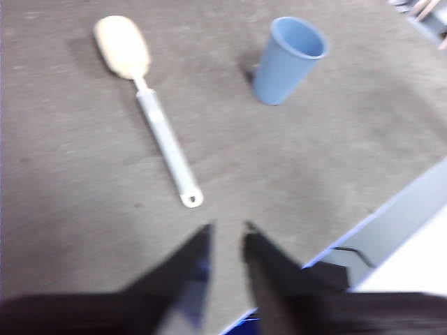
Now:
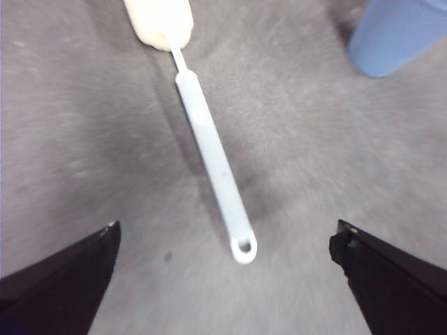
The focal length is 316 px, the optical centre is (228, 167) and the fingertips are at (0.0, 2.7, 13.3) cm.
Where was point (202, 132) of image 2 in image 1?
[158, 127]
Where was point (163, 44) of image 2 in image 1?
[126, 74]
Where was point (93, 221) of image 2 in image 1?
[82, 182]
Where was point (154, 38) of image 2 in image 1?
[121, 69]
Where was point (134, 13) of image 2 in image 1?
[107, 51]
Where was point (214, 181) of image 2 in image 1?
[168, 156]
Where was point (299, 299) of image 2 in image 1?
[231, 230]
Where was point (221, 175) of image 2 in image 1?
[174, 152]
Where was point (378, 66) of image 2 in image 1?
[272, 94]
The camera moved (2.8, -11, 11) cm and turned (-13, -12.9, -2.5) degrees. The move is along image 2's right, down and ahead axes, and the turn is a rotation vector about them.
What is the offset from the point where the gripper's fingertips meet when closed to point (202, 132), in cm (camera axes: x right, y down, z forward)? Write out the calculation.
Match in image 1: (158, 127)
Lens distortion: small
With the camera's turn undone = (158, 127) rotated by (13, 12.9, 2.5) degrees = (232, 51)
Disparity in y = 51 − 132 = -81 px
Pixels from centre = 51 − 167 = -116 px
Depth = (focal length × move down − pixels from centre × move ahead) / disparity = (316 × (-11) − (-116) × 11) / (-81) = (-3476 − (-1276)) / (-81) = -2200 / (-81) = 27.2 cm
Right of the camera = (x − centre x) × depth / focal length = (202 − 228) × 27.2 / 316 = -2.2 cm
Down from the camera = (y − centre y) × depth / focal length = (132 − 167) × 27.2 / 316 = -3.0 cm
From the fingertips = (right, down, depth) − fingertips = (-2.2, -3.0, 27.2) − (0.0, 2.7, 13.3) = (-2.2, -5.7, 13.9) cm
Is that point where the fingertips would close? no
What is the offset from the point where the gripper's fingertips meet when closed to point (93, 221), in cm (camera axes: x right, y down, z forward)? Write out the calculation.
Match in image 1: (82, 182)
Lens distortion: small
With the camera's turn undone = (82, 182) rotated by (13, 12.9, 2.5) degrees = (161, 106)
Disparity in y = 106 − 221 = -115 px
Pixels from centre = 106 − 167 = -61 px
Depth = (focal length × move down − pixels from centre × move ahead) / disparity = (316 × (-11) − (-61) × 11) / (-115) = (-3476 − (-671)) / (-115) = -2805 / (-115) = 24.4 cm
Right of the camera = (x − centre x) × depth / focal length = (93 − 228) × 24.4 / 316 = -10.4 cm
Down from the camera = (y − centre y) × depth / focal length = (221 − 167) × 24.4 / 316 = 4.2 cm
From the fingertips = (right, down, depth) − fingertips = (-10.4, 4.2, 24.4) − (0.0, 2.7, 13.3) = (-10.4, 1.5, 11.1) cm
Is that point where the fingertips would close? no
